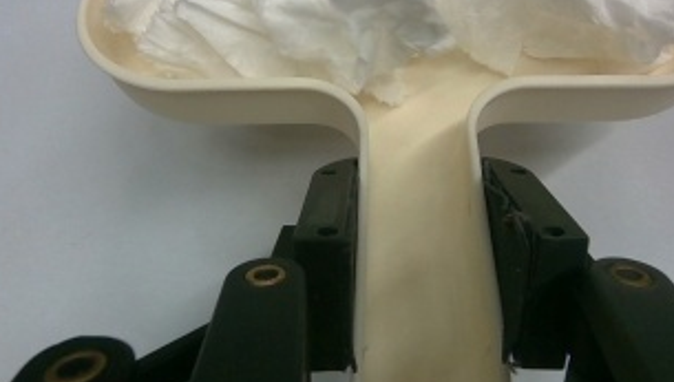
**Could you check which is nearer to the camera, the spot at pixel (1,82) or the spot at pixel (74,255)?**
the spot at pixel (74,255)

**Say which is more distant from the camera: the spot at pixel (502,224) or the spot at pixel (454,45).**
the spot at pixel (454,45)

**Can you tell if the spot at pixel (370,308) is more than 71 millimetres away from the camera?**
yes

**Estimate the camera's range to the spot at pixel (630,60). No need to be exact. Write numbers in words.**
one hundred four millimetres

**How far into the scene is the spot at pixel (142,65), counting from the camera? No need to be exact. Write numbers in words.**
one hundred sixteen millimetres

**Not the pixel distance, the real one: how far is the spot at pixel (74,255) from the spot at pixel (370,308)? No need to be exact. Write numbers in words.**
one hundred twenty millimetres

